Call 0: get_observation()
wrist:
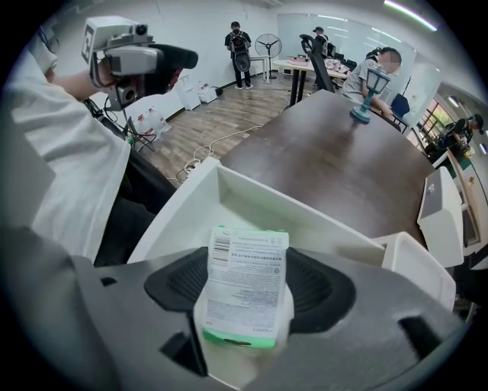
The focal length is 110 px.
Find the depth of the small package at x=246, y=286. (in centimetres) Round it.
about 8 cm
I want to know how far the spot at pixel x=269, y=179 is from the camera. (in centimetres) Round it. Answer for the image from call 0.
about 18 cm
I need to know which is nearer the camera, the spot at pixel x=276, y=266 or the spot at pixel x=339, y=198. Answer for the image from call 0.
the spot at pixel x=276, y=266
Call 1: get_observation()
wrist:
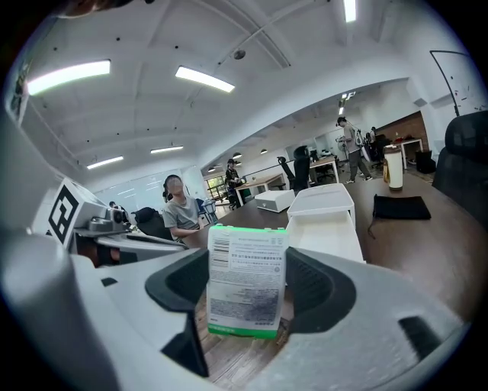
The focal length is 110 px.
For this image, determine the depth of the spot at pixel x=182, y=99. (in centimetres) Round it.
about 258 cm
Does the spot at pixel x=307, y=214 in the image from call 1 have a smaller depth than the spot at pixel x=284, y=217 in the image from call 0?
no
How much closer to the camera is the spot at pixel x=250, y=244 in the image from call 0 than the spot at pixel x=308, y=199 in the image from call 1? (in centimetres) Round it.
31 cm
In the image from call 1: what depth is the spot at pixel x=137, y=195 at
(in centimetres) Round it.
about 355 cm
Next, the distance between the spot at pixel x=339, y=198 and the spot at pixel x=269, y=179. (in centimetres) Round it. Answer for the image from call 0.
about 12 cm
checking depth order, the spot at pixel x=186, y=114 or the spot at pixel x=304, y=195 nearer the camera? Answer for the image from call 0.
the spot at pixel x=304, y=195
